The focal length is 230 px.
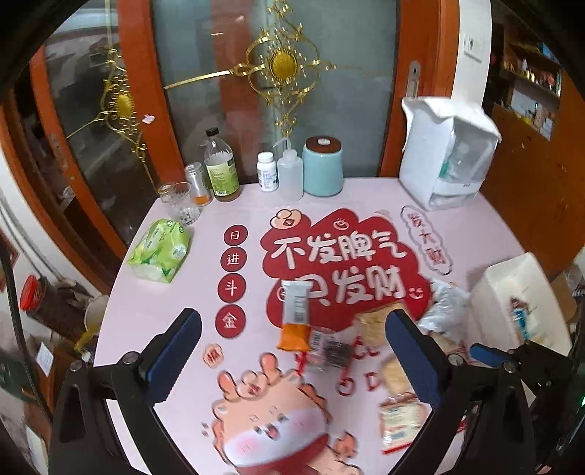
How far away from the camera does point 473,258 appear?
42.5cm

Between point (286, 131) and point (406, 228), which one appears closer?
point (406, 228)

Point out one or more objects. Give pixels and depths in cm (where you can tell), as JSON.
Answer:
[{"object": "white bin", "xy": [512, 289]}, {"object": "pink table", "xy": [165, 300], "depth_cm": 38.9}]

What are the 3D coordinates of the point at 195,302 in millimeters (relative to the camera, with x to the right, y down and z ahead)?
(-179, 103, 386)

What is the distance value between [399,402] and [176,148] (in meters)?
0.749

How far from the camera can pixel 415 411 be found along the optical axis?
0.754 feet

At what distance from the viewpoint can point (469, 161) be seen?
42.6cm

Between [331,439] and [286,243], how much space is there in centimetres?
38.0

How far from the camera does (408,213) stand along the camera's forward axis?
0.528m

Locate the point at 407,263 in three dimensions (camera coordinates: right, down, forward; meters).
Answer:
(0.247, 0.033, 0.429)

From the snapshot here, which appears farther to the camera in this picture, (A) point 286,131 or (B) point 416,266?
(A) point 286,131

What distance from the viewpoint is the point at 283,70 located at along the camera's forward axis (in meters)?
0.410

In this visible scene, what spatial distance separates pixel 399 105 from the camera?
1.564 feet

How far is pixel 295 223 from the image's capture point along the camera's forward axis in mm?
513

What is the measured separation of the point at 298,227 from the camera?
0.505 meters

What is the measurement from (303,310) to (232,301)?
0.130m

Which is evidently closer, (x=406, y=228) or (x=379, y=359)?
(x=379, y=359)

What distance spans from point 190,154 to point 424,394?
68.4cm
